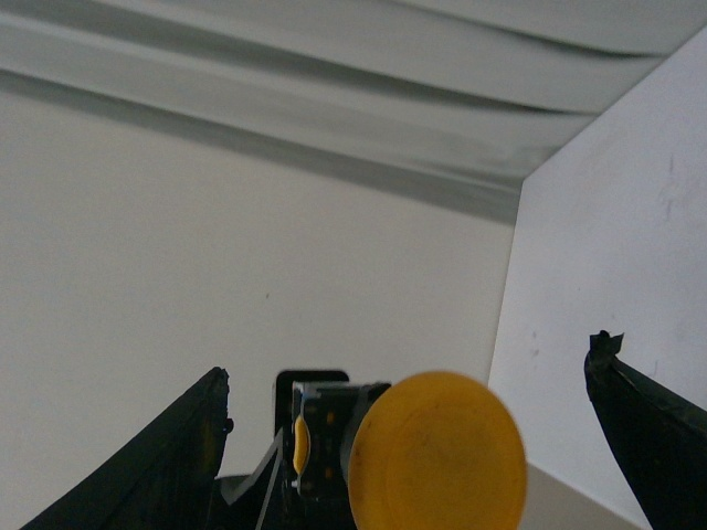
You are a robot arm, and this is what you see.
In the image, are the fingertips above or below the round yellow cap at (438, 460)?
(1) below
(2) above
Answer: (2)
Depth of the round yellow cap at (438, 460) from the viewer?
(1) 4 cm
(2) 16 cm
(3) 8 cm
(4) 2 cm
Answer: (3)
